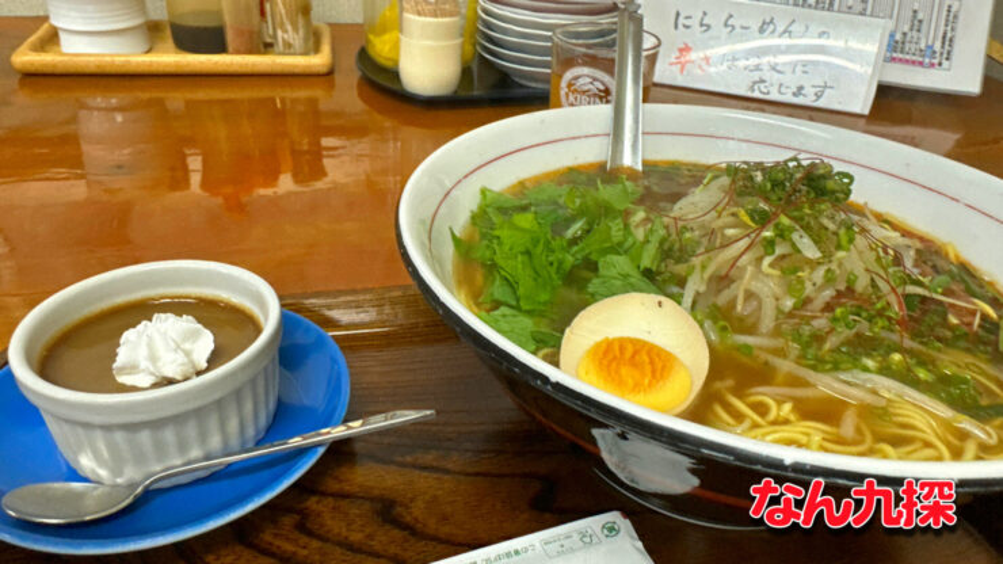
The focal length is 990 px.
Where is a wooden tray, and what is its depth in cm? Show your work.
Pixel: (166, 57)
Edge pixels: (11, 57), (331, 60)
Size in pixels = √((331 − 11)² + (60 − 57)²) = 320 px
Physical size ≈ 21.8 cm
Depth = focal length × physical size / size in pixels = 990 × 21.8 / 320 = 67.4 cm
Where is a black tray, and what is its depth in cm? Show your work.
Pixel: (466, 90)
Edge pixels: (359, 71), (549, 94)
Size in pixels = √((549 − 359)² + (94 − 71)²) = 191 px
Physical size ≈ 13.5 cm
Depth = focal length × physical size / size in pixels = 990 × 13.5 / 191 = 70.0 cm
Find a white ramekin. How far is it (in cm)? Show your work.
Pixel: (160, 410)
Edge pixels: (30, 399), (277, 353)
Size in pixels = √((277 − 30)² + (399 − 353)²) = 251 px
Physical size ≈ 8.4 cm
Depth = focal length × physical size / size in pixels = 990 × 8.4 / 251 = 33.1 cm
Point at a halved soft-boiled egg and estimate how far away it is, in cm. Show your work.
Pixel: (639, 350)
Edge pixels: (564, 331), (706, 369)
Size in pixels = √((706 − 564)² + (369 − 331)²) = 147 px
Physical size ≈ 5.0 cm
Depth = focal length × physical size / size in pixels = 990 × 5.0 / 147 = 33.7 cm
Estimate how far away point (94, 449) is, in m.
0.32
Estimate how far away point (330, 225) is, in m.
0.49
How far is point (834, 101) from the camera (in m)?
0.68
